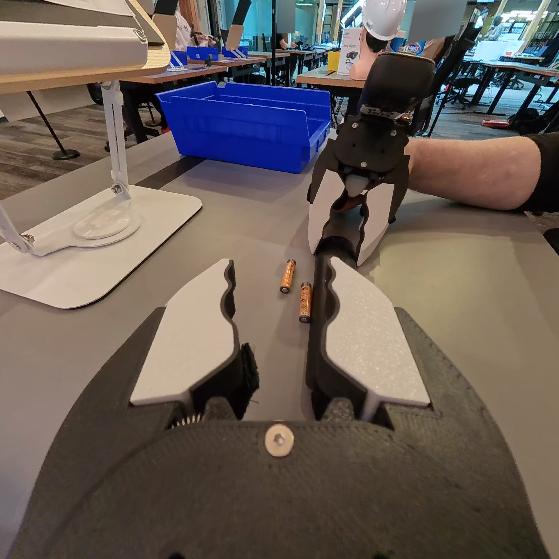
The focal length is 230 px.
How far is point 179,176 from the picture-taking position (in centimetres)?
42.5

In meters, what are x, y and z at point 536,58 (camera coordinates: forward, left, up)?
(3.815, -4.175, 3.602)

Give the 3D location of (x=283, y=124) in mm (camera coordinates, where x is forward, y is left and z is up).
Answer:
(386, -7, 255)

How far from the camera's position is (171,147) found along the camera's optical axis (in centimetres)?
52.8

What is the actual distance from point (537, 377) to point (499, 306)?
74 millimetres

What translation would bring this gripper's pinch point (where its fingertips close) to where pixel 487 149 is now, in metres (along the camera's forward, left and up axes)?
(0.173, -0.280, 0.165)

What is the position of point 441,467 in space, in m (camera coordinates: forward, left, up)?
(0.048, -0.033, -0.039)

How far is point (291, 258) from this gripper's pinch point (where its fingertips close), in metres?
0.137

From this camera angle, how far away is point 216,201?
0.366 meters

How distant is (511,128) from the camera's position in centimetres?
362.6

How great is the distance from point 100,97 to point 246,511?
3.296 metres

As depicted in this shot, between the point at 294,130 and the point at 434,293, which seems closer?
the point at 434,293

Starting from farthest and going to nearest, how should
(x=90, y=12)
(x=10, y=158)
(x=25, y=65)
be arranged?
(x=10, y=158), (x=90, y=12), (x=25, y=65)

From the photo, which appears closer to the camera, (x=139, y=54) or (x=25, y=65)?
(x=25, y=65)

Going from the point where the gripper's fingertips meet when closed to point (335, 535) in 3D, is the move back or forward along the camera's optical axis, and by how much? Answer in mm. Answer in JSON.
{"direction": "back", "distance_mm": 105}

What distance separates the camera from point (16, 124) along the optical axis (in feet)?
10.458

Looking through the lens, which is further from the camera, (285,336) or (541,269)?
(541,269)

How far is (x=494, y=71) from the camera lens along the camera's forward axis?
406.6cm

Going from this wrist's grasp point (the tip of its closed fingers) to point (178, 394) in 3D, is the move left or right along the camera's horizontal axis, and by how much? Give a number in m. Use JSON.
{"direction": "left", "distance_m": 0.027}

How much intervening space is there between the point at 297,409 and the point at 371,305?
0.370 feet

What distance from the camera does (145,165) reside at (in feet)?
1.489

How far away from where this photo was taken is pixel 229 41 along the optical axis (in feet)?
9.001

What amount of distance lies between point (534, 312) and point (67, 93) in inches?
246.35

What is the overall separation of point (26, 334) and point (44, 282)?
0.191 ft

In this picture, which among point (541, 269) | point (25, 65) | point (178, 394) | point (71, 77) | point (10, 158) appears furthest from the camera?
point (10, 158)

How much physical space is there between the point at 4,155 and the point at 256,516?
12.979ft

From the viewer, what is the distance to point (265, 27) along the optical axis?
192.00 inches
